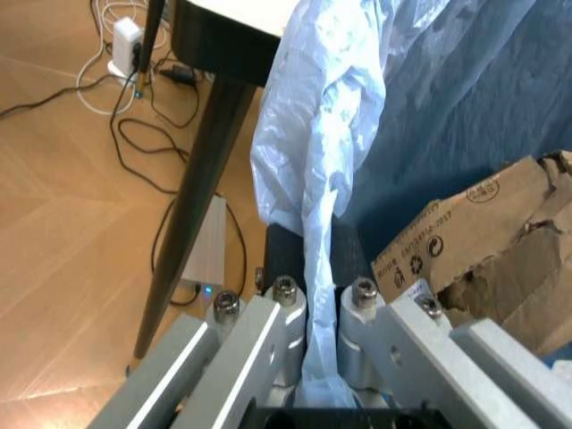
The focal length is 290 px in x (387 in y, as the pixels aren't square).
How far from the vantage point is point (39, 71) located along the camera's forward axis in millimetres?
957

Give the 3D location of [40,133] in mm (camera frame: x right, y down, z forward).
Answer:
(-749, -189, 874)

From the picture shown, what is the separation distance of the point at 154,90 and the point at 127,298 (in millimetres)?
656

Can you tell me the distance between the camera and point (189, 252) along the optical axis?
0.464 meters

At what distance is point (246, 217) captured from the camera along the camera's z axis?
1.099 meters

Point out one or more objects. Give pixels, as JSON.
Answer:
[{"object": "blue bag", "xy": [317, 171]}]

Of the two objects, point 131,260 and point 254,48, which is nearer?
point 254,48

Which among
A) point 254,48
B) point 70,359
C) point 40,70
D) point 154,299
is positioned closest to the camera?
point 254,48

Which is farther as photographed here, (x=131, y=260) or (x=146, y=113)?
(x=146, y=113)

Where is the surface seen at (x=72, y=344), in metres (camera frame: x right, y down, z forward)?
(-0.521, 0.237, 0.700)

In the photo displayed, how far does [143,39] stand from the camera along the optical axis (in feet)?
3.403

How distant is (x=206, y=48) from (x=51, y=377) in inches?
29.77

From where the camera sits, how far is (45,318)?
696 millimetres

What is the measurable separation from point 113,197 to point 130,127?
234 mm

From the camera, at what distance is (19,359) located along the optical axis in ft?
2.117

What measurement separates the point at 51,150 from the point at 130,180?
0.225m

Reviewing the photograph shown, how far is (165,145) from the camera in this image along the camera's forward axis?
106.8 cm

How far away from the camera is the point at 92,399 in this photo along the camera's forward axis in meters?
0.676
